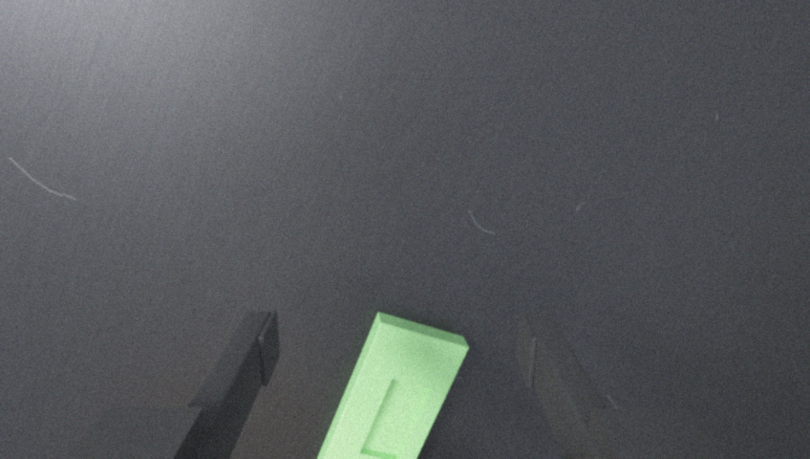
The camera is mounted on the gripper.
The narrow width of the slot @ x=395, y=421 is 0.019 m.
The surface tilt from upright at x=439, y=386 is 90 degrees.
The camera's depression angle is 69 degrees.
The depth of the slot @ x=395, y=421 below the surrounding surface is 0.004 m.
